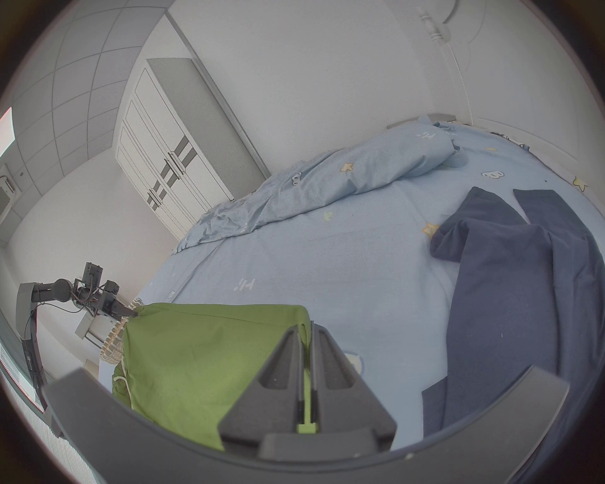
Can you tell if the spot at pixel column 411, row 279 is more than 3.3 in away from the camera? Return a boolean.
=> true
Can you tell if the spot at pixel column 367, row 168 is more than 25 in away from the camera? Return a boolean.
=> false
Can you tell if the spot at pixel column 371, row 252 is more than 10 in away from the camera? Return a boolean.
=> false
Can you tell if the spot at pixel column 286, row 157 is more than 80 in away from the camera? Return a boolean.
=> false
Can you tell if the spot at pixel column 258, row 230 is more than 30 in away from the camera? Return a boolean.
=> false
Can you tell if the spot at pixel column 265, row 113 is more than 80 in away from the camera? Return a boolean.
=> false
